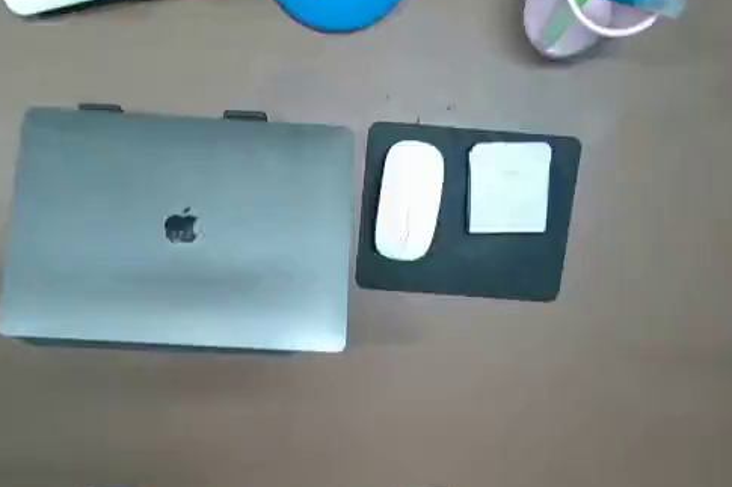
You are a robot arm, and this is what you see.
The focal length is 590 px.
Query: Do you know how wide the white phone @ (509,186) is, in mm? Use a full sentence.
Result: For the white phone @ (509,186), the width is 77 millimetres.
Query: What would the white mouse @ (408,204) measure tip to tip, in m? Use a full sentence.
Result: The object referred to as the white mouse @ (408,204) is roughly 0.112 metres long.
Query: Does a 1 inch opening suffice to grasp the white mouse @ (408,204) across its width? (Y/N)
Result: N
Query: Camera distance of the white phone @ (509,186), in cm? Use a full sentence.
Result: Relative to the camera, the white phone @ (509,186) sits at a depth of 55.9 centimetres.
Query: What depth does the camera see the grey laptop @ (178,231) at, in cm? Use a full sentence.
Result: The grey laptop @ (178,231) is at a depth of 52.0 centimetres.
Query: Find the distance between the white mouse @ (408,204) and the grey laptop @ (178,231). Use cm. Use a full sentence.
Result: The straight-line distance between the white mouse @ (408,204) and the grey laptop @ (178,231) is 21.5 centimetres.
